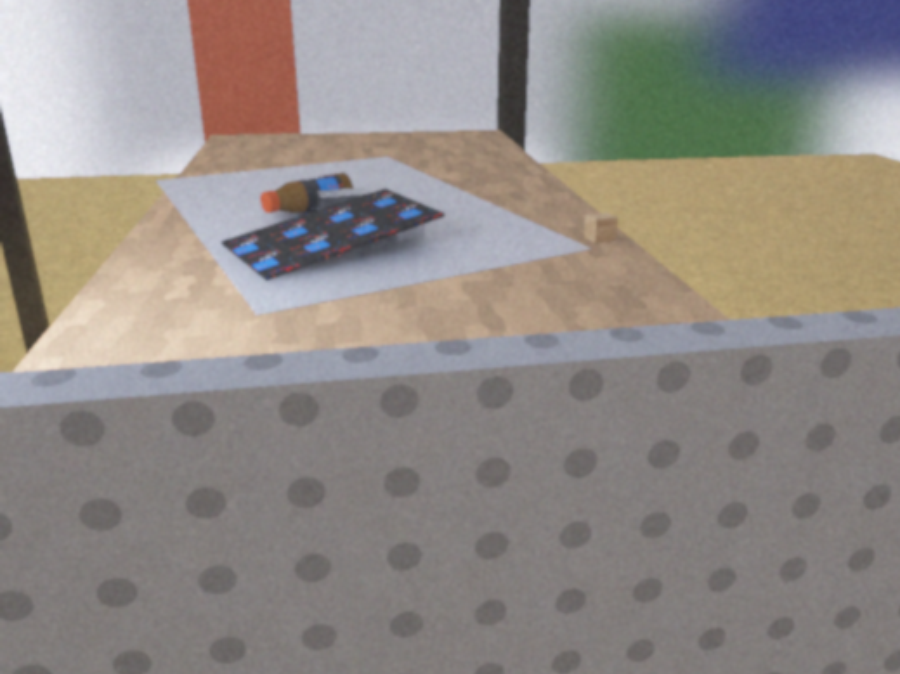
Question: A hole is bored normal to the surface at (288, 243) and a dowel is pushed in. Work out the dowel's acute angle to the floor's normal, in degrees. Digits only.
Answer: 9

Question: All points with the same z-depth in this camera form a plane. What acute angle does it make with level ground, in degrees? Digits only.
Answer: 64

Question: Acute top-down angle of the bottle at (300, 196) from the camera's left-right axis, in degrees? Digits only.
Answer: 42

